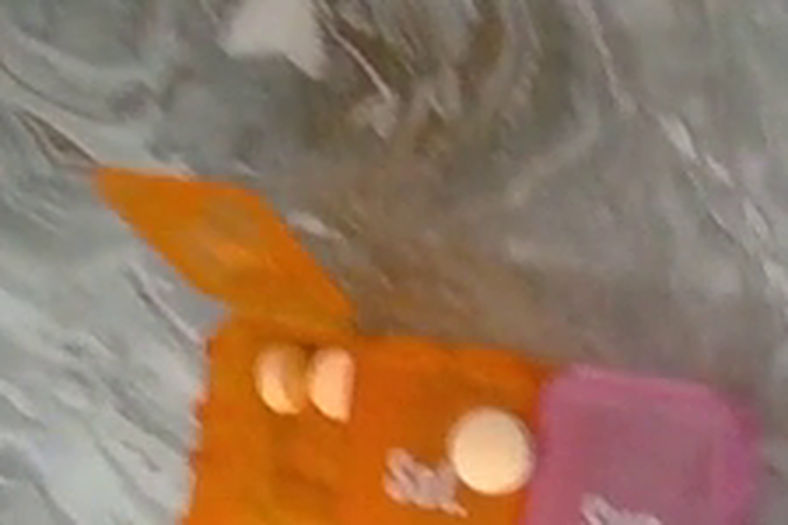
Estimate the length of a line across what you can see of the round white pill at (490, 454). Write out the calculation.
Real span ≈ 1.2 cm
Opposite edges: (490, 407), (490, 495)
Span in the image = 495 − 407 = 88 px
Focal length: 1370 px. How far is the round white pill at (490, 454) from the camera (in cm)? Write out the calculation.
Distance from the camera = focal length × real span / span in the image = 1370 × 1.2 / 88 = 18.7 cm
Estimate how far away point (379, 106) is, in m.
0.236
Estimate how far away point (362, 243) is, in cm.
23.4
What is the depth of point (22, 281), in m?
0.264
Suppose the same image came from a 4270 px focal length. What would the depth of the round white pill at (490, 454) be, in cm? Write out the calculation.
Distance from the camera = focal length × real span / span in the image = 4270 × 1.2 / 88 = 58.2 cm
